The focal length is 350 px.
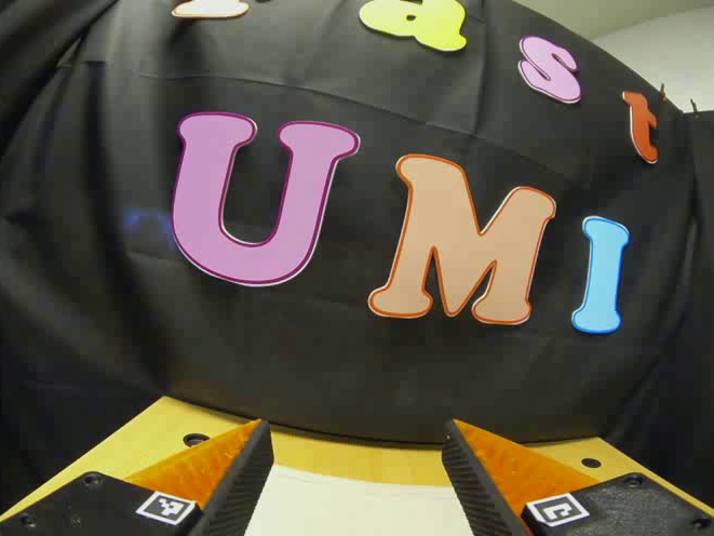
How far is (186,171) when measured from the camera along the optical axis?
1.568ft

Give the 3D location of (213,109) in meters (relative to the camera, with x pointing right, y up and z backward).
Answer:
(-0.231, 0.289, -0.467)

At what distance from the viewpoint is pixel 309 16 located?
0.45 m

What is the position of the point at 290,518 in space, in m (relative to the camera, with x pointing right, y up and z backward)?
(-0.088, -0.357, -0.322)

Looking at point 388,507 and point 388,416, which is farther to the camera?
point 388,416

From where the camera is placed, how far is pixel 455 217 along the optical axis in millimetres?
526

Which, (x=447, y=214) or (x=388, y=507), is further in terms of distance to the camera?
(x=447, y=214)

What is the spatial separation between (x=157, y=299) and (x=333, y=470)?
42.8cm

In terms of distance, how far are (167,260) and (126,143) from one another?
24.4 centimetres

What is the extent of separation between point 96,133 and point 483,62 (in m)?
0.70

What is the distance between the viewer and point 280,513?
327mm

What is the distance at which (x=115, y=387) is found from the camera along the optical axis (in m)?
0.52

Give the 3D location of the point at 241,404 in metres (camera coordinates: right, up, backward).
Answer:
(-0.206, -0.273, -0.544)

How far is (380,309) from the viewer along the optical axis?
0.53 m

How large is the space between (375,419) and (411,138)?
539mm

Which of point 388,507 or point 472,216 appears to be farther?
point 472,216

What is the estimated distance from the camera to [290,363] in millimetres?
540

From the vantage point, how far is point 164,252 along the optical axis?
496 mm

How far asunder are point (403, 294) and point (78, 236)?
1.881 feet

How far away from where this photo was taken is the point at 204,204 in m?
0.49

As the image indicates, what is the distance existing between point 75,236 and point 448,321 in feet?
2.20
